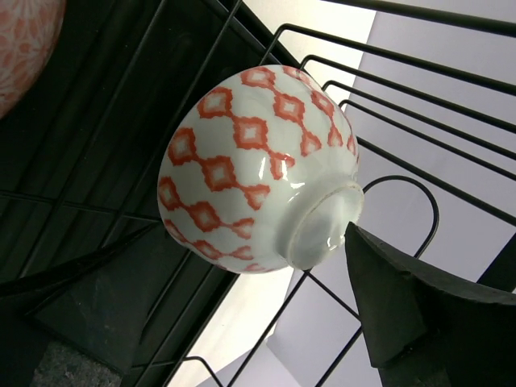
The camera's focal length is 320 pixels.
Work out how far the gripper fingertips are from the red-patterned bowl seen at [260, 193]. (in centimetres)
around 2.9 centimetres
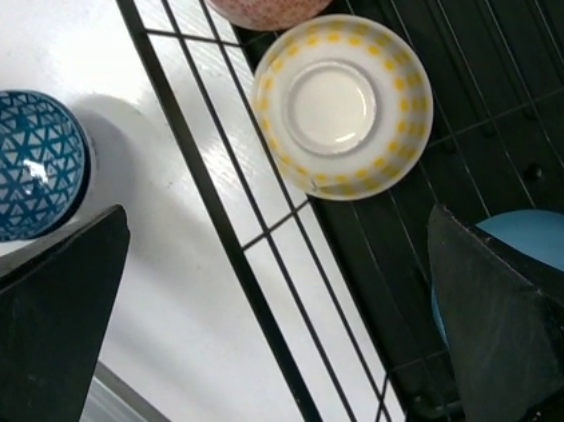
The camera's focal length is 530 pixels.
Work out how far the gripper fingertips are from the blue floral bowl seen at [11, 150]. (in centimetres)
around 35.9 centimetres
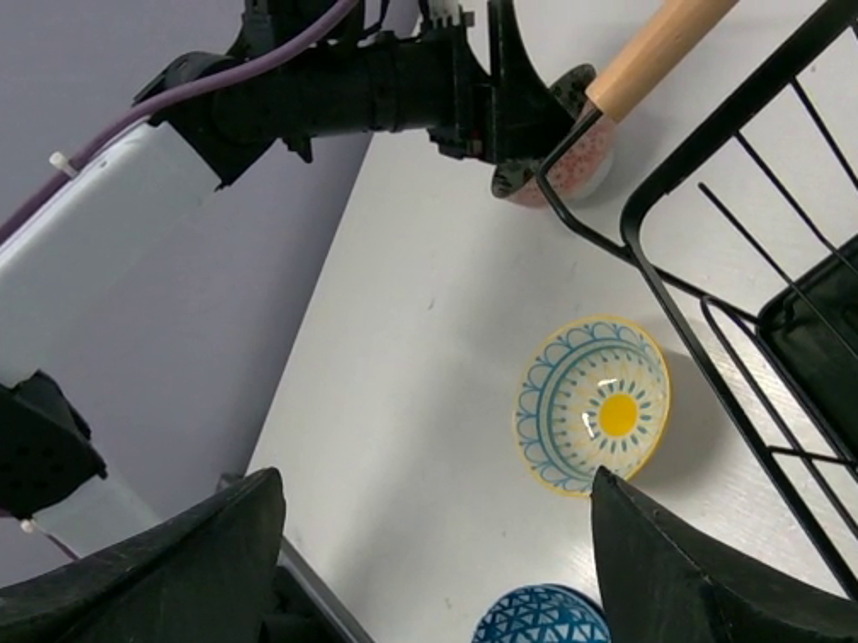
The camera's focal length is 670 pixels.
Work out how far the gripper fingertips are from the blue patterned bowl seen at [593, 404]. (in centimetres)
around 35.5 centimetres
